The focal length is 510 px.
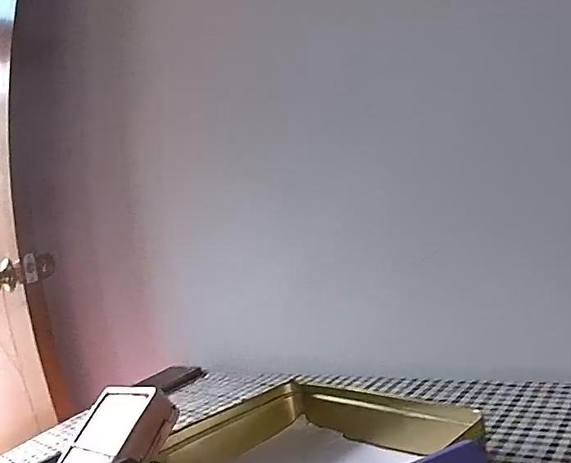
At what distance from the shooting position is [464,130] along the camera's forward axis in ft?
1.572

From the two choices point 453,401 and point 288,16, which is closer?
point 453,401

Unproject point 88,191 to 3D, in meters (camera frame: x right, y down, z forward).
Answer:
(-0.378, -0.093, 0.910)

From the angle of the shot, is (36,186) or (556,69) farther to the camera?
(36,186)

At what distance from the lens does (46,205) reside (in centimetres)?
100.9

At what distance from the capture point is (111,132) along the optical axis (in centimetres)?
85.0

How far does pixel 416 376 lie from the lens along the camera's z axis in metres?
0.528

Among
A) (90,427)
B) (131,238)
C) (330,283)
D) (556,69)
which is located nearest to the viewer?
(90,427)

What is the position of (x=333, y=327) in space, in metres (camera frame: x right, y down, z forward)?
(0.057, 0.115, 0.591)

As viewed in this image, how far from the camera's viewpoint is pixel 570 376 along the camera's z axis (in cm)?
42.1

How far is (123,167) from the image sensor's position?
831 millimetres

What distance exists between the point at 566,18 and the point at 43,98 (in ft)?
3.332

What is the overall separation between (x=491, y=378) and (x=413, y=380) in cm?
8.5

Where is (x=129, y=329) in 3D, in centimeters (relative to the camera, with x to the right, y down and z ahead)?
(-28.3, 15.5, 86.0)

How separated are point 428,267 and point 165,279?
0.435m

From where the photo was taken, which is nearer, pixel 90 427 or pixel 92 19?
pixel 90 427

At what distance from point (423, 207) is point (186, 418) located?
34.0 cm

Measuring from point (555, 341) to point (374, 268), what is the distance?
21.2 centimetres

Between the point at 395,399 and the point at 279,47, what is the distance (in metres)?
0.461

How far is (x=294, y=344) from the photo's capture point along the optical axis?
2.068ft

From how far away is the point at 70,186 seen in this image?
0.952 m

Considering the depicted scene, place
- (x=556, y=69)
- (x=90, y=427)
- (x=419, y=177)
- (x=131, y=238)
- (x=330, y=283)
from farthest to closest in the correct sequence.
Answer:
(x=131, y=238), (x=330, y=283), (x=419, y=177), (x=556, y=69), (x=90, y=427)

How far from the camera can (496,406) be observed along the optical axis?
0.392 m
